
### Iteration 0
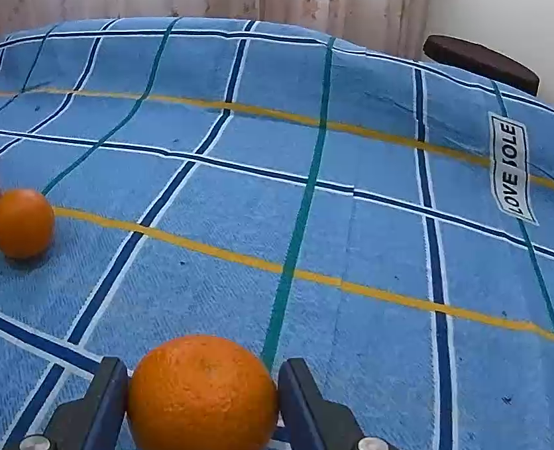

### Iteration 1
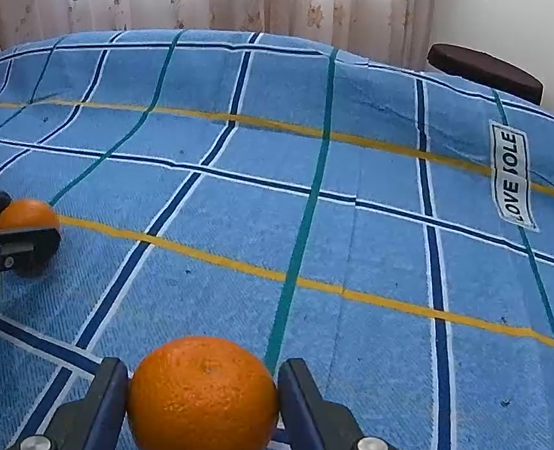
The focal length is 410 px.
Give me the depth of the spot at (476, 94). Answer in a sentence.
The z-distance from the camera to the spot at (476, 94) is 31.5 centimeters.
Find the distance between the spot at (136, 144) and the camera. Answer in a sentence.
In camera coordinates, the spot at (136, 144) has a depth of 29.9 centimeters.
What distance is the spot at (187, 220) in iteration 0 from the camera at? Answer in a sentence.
The spot at (187, 220) in iteration 0 appears at a camera distance of 21.3 centimeters.
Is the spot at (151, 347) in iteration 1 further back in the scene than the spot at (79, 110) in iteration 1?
No.
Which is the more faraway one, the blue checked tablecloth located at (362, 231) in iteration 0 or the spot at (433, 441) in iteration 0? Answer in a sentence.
Depth comparison of the blue checked tablecloth located at (362, 231) in iteration 0 and the spot at (433, 441) in iteration 0: the farther is the blue checked tablecloth located at (362, 231) in iteration 0.
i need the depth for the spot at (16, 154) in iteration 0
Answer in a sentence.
The image puts the spot at (16, 154) in iteration 0 at a depth of 26.2 centimeters.
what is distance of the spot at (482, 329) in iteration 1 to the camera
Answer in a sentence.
The camera depth at the spot at (482, 329) in iteration 1 is 17.8 centimeters.
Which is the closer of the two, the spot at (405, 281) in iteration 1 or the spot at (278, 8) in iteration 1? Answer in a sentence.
Checking the spot at (405, 281) in iteration 1 against the spot at (278, 8) in iteration 1, the one with less depth is the spot at (405, 281) in iteration 1.
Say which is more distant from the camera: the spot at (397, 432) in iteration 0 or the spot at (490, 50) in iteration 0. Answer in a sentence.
Depth comparison of the spot at (397, 432) in iteration 0 and the spot at (490, 50) in iteration 0: the farther is the spot at (490, 50) in iteration 0.
